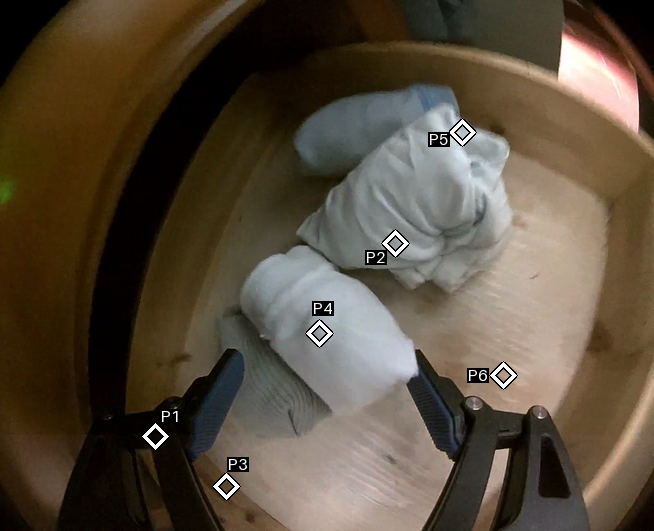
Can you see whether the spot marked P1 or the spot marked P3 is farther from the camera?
spot marked P3
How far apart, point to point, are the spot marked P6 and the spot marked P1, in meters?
0.160
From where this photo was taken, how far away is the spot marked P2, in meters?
0.110
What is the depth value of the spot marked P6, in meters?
0.106
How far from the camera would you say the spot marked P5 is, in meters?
0.088
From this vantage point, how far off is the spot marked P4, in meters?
0.109
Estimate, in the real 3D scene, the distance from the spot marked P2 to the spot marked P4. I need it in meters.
0.053
